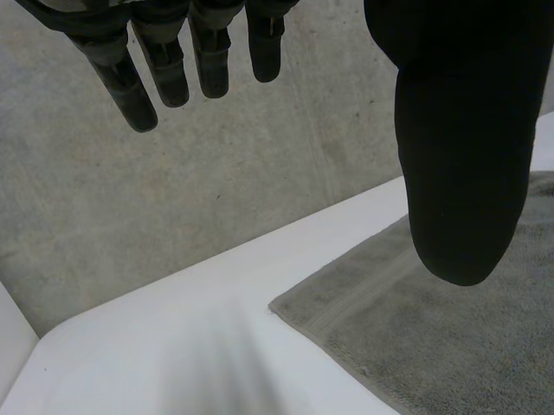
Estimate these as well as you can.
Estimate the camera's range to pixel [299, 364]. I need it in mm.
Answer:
Estimated at 316 mm.
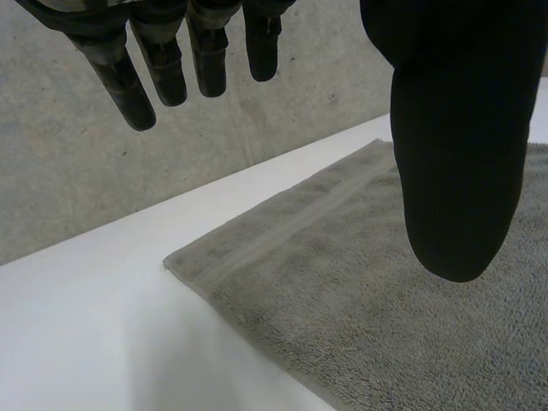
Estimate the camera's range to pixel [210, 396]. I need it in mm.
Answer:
Estimated at 212 mm.
